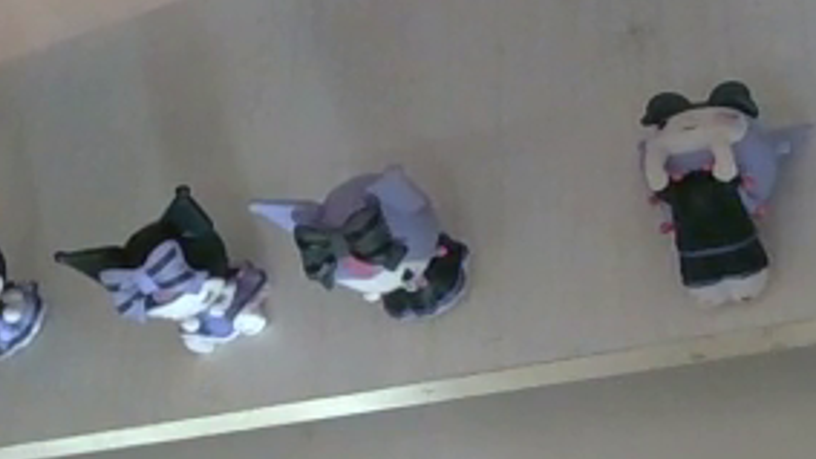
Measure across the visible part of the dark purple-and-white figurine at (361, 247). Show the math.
Actual size: about 3.9 cm
Edges: (319, 282), (424, 196)
Size in the image = sqrt((424 - 319)^2 + (282 - 196)^2) = 136 px
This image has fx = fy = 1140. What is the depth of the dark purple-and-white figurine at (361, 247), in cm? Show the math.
Depth = focal length * actual size / size in the image = 1140 * 3.9 / 136 = 32.7 cm
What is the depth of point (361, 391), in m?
0.35
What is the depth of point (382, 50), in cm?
43.1
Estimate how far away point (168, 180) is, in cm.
44.8
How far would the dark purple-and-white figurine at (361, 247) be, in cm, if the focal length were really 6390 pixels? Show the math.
Depth = focal length * actual size / size in the image = 6390 * 3.9 / 136 = 183.2 cm
